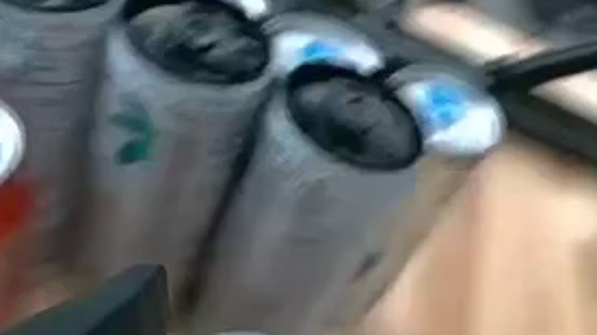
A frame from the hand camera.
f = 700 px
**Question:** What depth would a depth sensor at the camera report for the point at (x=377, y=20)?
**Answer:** 64.6 cm

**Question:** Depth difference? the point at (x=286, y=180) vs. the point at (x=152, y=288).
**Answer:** 13.3 cm

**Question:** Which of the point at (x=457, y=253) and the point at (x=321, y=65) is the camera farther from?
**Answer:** the point at (x=457, y=253)

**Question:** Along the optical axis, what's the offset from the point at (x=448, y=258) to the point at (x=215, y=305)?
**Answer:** -20.2 cm

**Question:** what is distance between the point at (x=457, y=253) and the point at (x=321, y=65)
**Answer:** 29.4 cm

